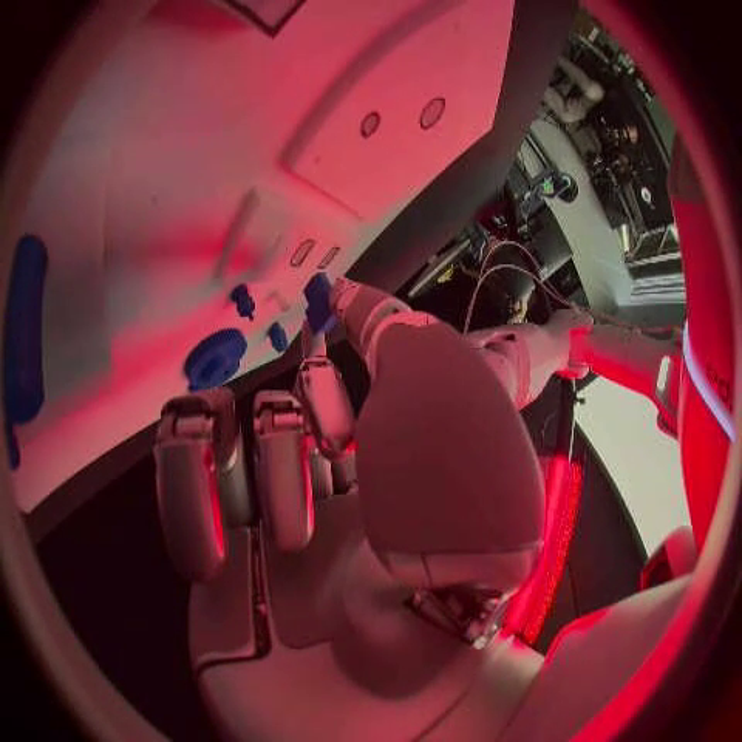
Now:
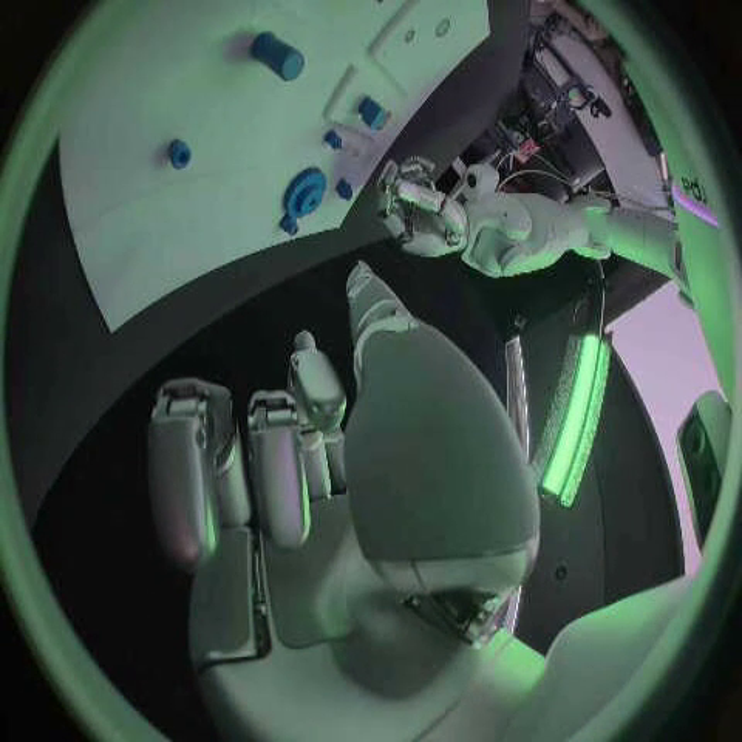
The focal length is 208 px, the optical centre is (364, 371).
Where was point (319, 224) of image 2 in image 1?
[251, 364]
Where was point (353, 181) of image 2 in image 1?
[292, 319]
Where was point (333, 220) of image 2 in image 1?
[270, 354]
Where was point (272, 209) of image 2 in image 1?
[173, 383]
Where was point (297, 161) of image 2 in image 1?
[190, 335]
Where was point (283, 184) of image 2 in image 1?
[182, 357]
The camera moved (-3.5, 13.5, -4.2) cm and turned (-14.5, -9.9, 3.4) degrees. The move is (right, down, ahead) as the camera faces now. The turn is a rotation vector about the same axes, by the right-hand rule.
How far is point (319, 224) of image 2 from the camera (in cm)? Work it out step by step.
Same point in image 1: (251, 364)
Lens distortion: too large to triangulate
Estimated depth ≈ 32.5 cm
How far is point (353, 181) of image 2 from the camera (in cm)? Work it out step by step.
Same point in image 1: (292, 319)
Lens distortion: too large to triangulate
Estimated depth ≈ 28.4 cm
